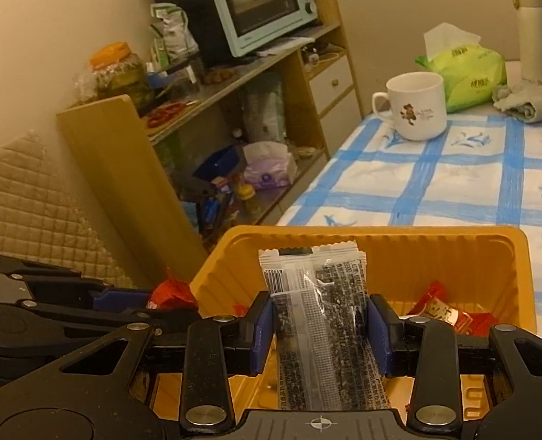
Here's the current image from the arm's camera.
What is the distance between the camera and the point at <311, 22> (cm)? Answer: 127.7 centimeters
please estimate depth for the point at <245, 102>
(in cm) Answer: 130.4 centimeters
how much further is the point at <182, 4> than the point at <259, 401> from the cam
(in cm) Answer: 70.9 centimeters
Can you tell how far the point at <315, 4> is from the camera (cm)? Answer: 122.3 centimeters
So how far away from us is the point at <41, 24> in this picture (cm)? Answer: 84.7 centimeters
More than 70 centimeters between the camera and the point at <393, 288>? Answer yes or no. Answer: No
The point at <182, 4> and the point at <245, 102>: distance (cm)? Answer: 41.3 centimeters
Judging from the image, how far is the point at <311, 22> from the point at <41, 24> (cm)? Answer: 91.1 centimeters
